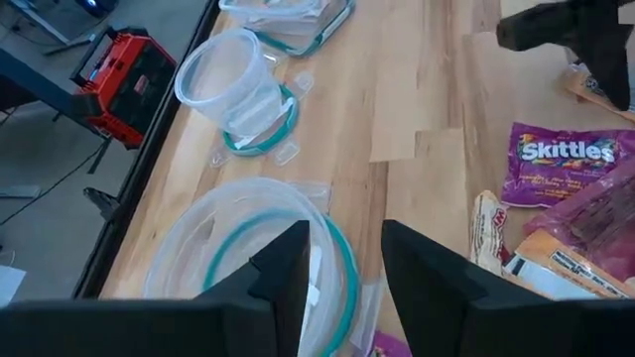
Report the depth value at the large round blue-rimmed container near (199, 259). Report lengths in mm. Answer in a sentence.
The large round blue-rimmed container near (199, 259) appears at a camera distance of 358 mm.

In the image from the wrist camera, what shift lines the gripper up on the large round blue-rimmed container near (199, 259)? Report lengths in mm. Answer in a sentence.
The lateral and vertical move bringing the gripper in line with the large round blue-rimmed container near (199, 259) is 145 mm to the left and 150 mm down.

